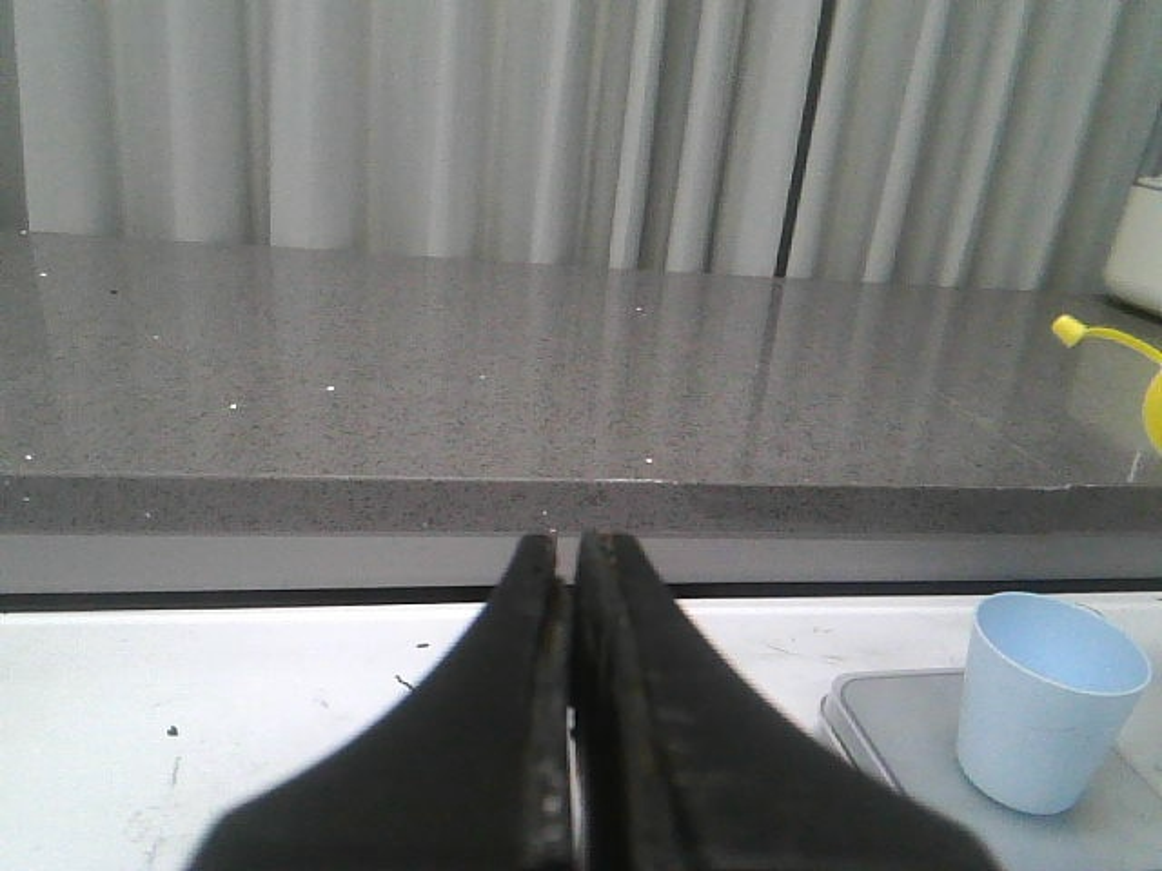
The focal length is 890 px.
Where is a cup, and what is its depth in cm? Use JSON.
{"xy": [1023, 708], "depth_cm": 40.4}
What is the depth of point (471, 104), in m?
1.119
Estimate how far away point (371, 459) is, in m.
0.594
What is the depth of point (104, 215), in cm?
112.1
